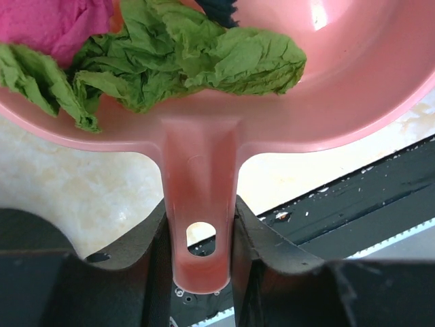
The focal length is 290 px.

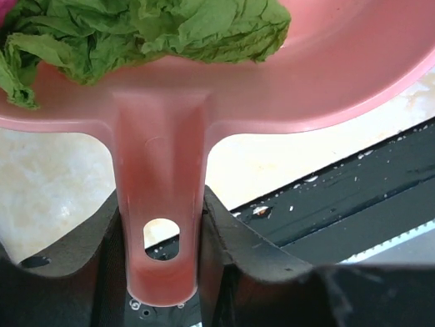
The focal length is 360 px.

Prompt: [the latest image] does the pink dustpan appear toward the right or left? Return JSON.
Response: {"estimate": "right"}

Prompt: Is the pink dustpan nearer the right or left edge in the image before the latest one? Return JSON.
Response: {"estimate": "right"}

